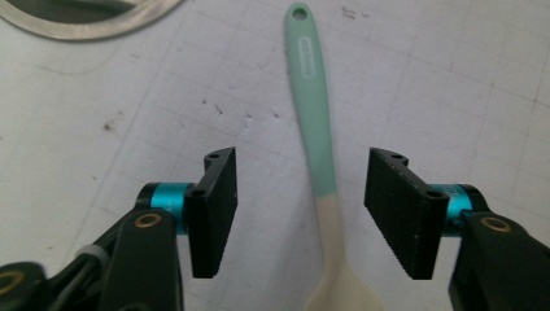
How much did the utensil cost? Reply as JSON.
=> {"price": null, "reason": "can't tell from the photo"}
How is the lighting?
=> The lighting is rather dim and soft, with a greyish look.
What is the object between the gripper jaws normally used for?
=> Stirring or scraping food
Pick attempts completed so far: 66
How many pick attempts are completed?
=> 66 pick attempts have been completed so far.
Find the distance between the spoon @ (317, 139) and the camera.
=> 0.146 meters
